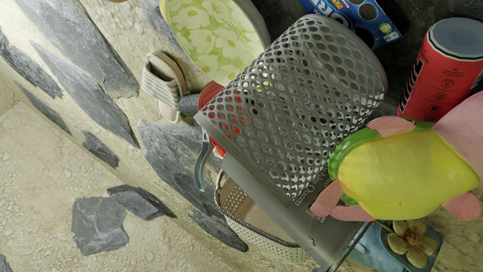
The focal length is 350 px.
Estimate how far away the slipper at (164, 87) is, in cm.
85.8
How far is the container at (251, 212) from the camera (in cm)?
74.1
